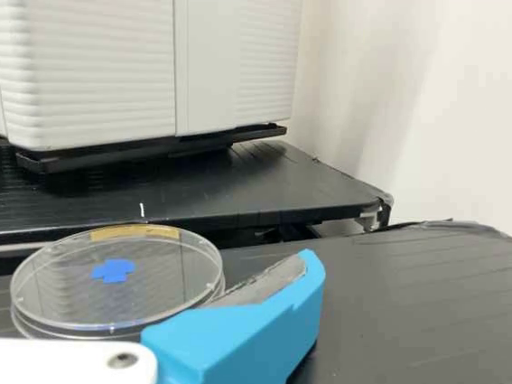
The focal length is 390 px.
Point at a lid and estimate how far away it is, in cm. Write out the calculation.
Location: (101, 284)
Edge pixels: (10, 287), (223, 277)
Apparent size = sqrt((223 - 10)**2 + (287 - 277)**2) = 213 px
Real size ~ 9.0 cm
Distance from the camera = focal length * real size / apparent size = 390 * 9.0 / 213 = 16.5 cm
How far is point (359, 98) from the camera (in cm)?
42.6
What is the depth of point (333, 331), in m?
0.161
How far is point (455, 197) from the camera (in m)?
0.325
